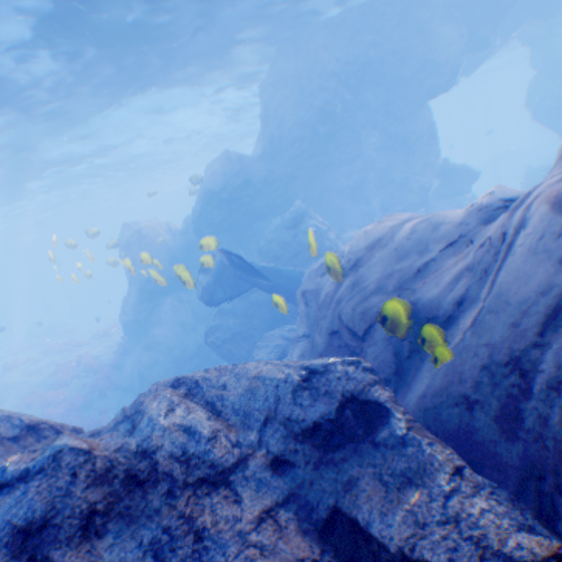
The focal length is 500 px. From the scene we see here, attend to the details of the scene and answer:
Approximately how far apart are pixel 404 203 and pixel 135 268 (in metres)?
13.4

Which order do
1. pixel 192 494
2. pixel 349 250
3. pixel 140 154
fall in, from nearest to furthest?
pixel 192 494, pixel 349 250, pixel 140 154

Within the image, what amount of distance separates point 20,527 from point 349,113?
24.8m

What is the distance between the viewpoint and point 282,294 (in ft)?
52.4

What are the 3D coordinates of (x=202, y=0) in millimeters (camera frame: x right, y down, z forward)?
(-2940, -9667, 18516)

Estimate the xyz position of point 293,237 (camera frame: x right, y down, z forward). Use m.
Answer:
(0.33, -1.53, 19.52)

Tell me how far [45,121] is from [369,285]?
23.6 m

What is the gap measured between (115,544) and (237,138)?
157ft

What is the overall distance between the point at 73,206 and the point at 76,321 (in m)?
14.1

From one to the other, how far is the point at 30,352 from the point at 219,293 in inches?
1142

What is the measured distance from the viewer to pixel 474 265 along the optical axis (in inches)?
224

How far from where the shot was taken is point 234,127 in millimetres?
42873

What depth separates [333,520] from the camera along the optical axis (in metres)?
3.68

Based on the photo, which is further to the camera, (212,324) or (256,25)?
(256,25)

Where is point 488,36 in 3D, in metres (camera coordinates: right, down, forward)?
(9.67, -11.55, 27.64)

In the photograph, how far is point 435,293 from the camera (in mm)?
5920

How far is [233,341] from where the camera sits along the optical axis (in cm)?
1781

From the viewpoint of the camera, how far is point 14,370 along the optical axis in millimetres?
30851

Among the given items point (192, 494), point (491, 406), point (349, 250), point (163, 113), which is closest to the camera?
point (192, 494)

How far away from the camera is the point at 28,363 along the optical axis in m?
32.5

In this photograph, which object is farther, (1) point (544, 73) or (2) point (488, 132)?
(2) point (488, 132)

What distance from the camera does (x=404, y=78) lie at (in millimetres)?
26080

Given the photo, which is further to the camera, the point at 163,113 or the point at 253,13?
the point at 163,113
